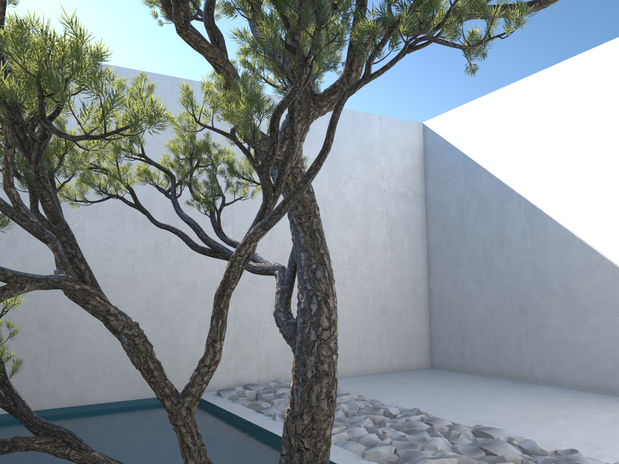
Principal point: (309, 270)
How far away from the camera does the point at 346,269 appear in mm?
5440

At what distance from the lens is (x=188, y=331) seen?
4604mm

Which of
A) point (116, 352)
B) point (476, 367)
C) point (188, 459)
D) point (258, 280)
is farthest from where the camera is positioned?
point (476, 367)

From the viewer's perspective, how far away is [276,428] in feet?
10.8

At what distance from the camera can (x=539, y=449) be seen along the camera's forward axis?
2.63m

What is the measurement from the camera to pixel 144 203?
448 centimetres

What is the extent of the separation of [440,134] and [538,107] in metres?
1.23

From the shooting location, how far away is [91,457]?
157cm

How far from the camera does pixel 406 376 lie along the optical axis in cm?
529

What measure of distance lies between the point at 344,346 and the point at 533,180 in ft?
7.73

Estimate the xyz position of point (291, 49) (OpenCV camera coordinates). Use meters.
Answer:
(-0.04, -0.51, 1.24)

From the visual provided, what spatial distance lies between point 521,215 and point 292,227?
3573 mm

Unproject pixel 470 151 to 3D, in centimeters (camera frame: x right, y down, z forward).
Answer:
(164, -121, 543)

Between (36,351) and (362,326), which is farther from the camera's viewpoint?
(362,326)

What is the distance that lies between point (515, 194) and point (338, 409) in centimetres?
272

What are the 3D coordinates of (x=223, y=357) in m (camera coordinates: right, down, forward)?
(-0.76, 0.77, 4.75)

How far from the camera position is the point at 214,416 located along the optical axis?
3886mm

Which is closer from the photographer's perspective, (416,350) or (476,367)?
(476,367)

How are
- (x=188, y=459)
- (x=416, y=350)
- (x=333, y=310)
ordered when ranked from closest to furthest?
(x=188, y=459), (x=333, y=310), (x=416, y=350)

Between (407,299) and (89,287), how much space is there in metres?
4.86

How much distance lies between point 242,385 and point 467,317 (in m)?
2.37

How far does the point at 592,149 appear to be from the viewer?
4300 millimetres

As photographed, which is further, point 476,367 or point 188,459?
point 476,367
